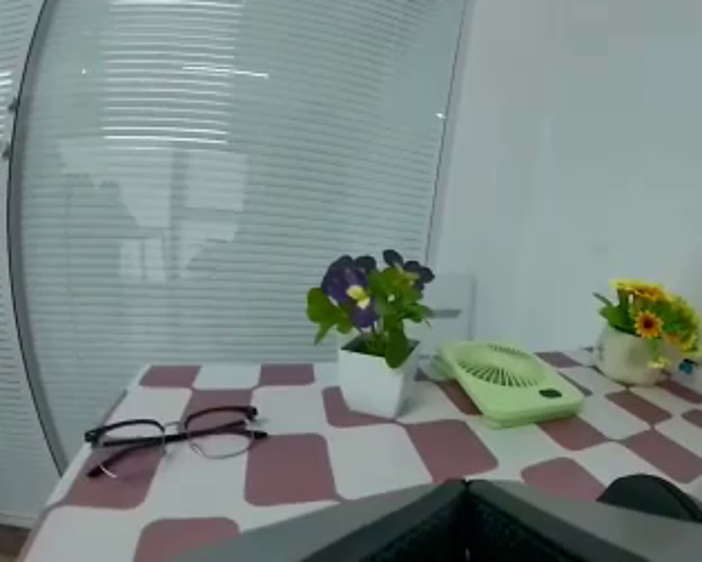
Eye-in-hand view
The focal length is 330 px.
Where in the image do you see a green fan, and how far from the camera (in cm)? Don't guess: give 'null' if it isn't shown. 511,382, 32 cm
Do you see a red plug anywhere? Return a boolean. False
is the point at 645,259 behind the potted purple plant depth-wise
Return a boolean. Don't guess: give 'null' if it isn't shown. True
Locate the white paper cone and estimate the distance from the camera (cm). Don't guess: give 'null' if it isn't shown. null
